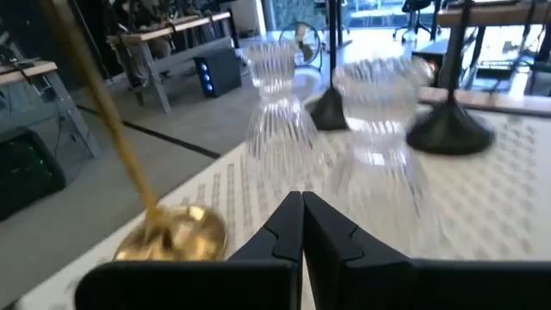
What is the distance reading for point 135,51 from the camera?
3.338 metres

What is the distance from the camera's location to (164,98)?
3.299 m

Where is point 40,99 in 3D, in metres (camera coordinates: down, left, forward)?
(-0.504, 2.048, 2.388)

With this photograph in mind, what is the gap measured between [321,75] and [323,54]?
0.309m

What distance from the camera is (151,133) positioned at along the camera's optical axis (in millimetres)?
2901

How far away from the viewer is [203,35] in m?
3.743

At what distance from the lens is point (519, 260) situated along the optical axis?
0.436 feet

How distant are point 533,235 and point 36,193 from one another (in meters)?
2.653

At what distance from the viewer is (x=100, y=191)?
205.1cm

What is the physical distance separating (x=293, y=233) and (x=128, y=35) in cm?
368.3

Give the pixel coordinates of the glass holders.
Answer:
(277,112)

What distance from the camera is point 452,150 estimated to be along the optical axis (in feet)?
0.674

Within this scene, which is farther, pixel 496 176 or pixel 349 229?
pixel 496 176

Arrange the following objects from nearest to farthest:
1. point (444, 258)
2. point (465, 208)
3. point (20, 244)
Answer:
point (444, 258)
point (465, 208)
point (20, 244)

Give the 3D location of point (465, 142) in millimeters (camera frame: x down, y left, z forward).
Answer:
(-11, -139, 205)

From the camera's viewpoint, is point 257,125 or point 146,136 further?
point 146,136

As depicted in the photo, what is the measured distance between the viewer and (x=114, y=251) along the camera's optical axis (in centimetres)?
17.7

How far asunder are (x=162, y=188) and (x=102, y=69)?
10.418ft
